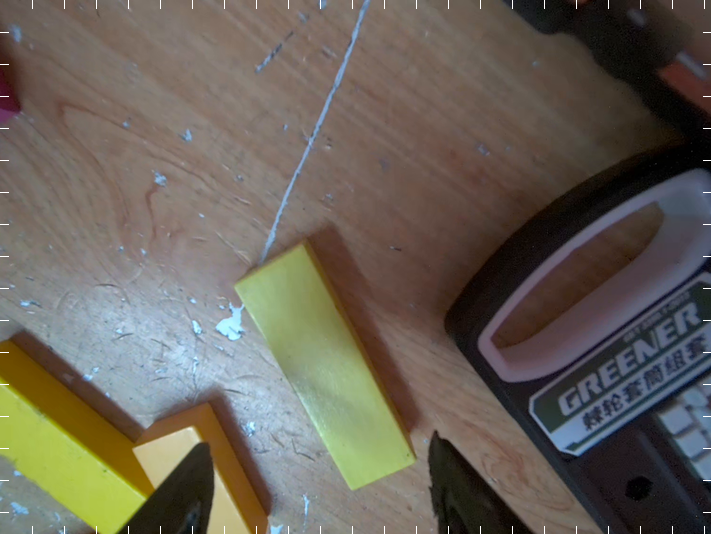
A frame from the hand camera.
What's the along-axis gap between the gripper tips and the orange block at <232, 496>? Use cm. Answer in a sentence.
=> Measured along the approach axis, the fingertips are short of the orange block at <232, 496> by 1.5 cm.
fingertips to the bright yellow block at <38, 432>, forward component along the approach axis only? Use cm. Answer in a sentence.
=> In the gripper's forward direction, the gap from the tips to the bright yellow block at <38, 432> measures 2.5 cm.
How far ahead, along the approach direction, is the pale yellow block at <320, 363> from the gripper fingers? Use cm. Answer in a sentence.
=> For the fingertips to be even with the pale yellow block at <320, 363>, the arm must advance 2.7 cm.
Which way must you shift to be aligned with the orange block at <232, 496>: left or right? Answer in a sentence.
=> In this image, the orange block at <232, 496> sits on the gripper's left.
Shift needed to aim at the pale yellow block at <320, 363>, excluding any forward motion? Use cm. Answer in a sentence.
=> Lining the jaws up with the pale yellow block at <320, 363> requires a translation of 0.1 cm left and 1.1 cm up.
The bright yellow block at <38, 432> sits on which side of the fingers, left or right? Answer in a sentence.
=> With respect to the fingers, the bright yellow block at <38, 432> is located on the left.
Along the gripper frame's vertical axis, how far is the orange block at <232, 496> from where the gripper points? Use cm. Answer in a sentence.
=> The gripper-frame vertical offset from the gripper line to the orange block at <232, 496> comes out to 4.2 cm down.
